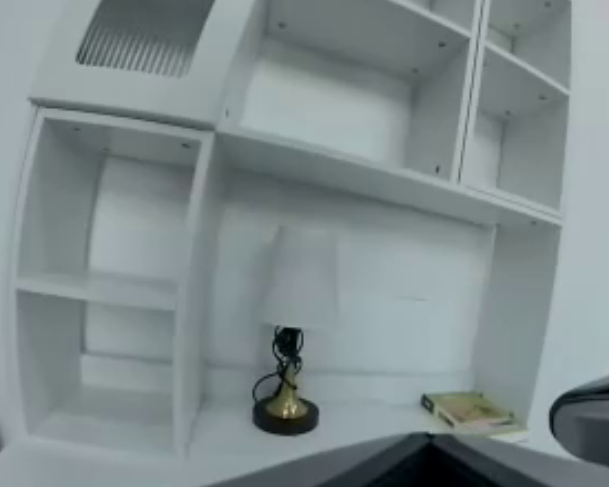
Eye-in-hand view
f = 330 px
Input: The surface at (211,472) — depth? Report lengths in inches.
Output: 18.5 in
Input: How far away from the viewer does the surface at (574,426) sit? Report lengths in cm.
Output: 9.5 cm
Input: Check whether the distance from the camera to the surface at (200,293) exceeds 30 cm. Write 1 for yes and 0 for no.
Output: 1
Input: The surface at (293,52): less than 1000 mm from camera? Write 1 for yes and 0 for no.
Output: 1
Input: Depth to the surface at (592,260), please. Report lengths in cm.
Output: 86.2 cm
